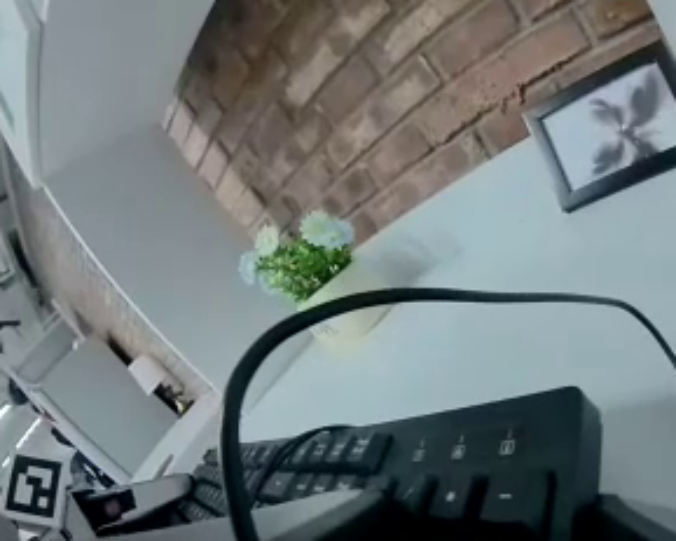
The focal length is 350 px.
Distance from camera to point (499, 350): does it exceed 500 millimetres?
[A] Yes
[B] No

[B] No

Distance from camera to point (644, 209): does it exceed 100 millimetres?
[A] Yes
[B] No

[A] Yes

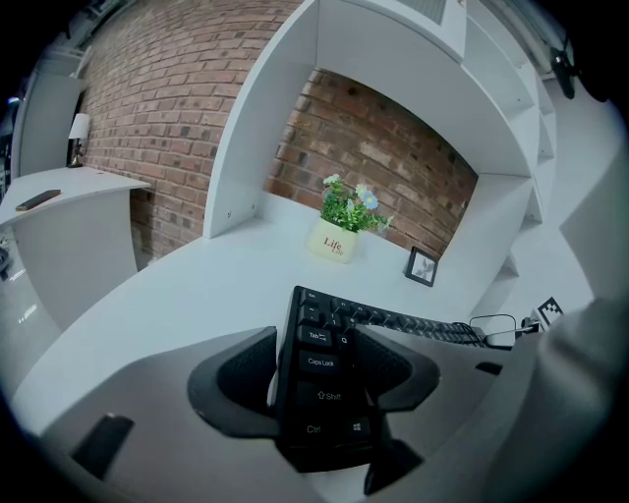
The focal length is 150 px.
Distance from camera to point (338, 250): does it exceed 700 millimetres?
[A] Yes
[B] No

[B] No

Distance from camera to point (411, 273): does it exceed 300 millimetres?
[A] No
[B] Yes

[B] Yes

